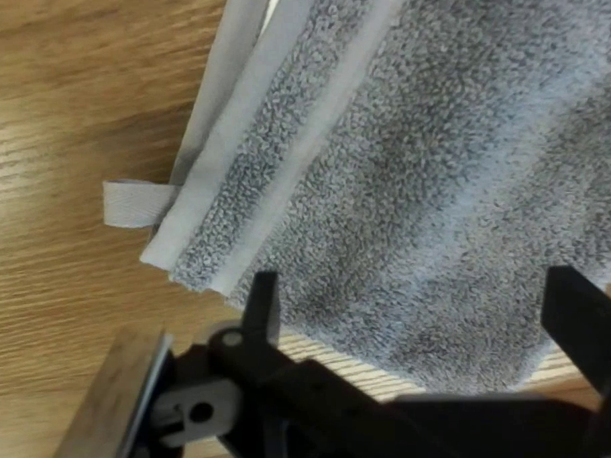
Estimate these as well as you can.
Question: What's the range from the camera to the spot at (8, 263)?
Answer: about 235 millimetres

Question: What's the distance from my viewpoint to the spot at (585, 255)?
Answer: about 188 millimetres

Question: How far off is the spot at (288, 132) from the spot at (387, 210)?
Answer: about 48 millimetres

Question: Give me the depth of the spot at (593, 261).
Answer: about 187 millimetres

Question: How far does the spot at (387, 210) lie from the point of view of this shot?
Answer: about 189 millimetres

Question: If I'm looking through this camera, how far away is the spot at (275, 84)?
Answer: about 176 millimetres

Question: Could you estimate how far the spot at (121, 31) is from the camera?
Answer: about 190 millimetres

